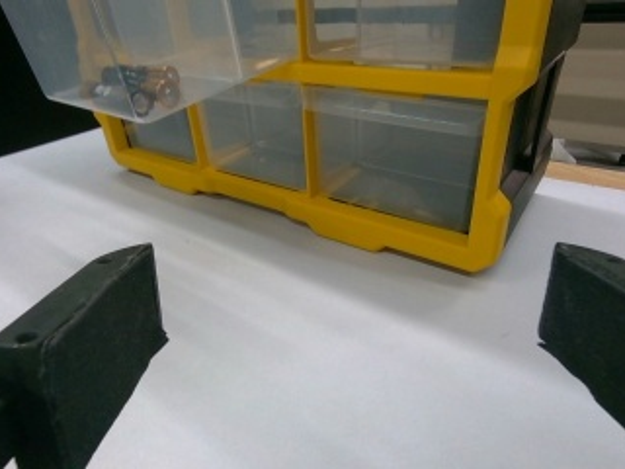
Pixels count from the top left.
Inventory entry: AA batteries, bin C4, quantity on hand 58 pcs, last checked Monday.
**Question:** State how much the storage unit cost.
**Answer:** The photo can't show what the storage unit cost.

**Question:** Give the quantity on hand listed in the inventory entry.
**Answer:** 58 pcs

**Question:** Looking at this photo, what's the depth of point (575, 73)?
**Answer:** 1.272 meters

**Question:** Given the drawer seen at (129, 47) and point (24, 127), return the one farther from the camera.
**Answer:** point (24, 127)

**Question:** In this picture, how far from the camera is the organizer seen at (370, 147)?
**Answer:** 0.273 meters

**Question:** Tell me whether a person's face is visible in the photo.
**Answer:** No, no face is visible.

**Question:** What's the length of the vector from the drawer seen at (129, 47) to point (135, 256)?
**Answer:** 0.157 meters

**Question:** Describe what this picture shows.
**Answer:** A yellow-framed organizer with clear drawers stands on a white surface, with one drawer pulled out holding a few small cylindrical items, and dark gripper fingers at the left and right edges.

